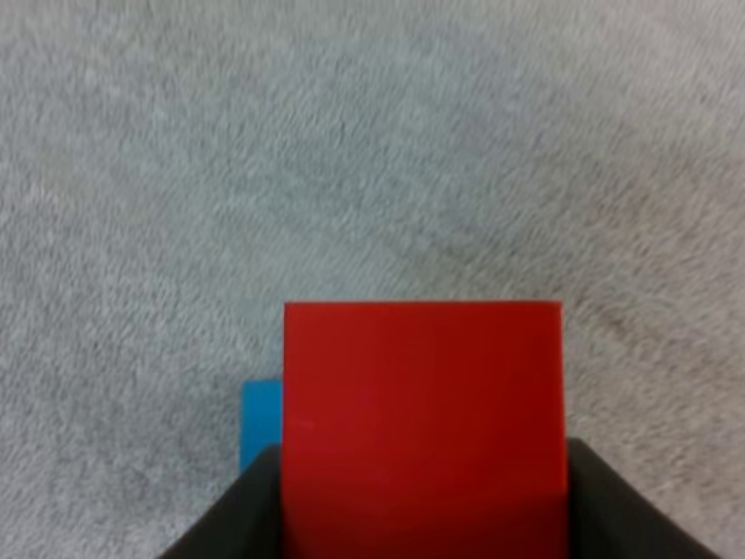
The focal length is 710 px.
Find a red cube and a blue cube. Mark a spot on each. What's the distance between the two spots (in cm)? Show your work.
Red cube: pixel (425, 425), depth ≈ 9.5 cm
Blue cube: pixel (262, 420), depth ≈ 19.0 cm
Offset in the image plane ≈ 4.1 cm
Depth offset = 19.0 − 9.5 = 9.5 cm
Straight-line distance = √(offset in the image plane² + depth offset²) = √(4.1² + 9.5²) = 10.3 cm
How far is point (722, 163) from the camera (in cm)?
26.2
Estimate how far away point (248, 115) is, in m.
0.25
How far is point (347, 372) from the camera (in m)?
0.10
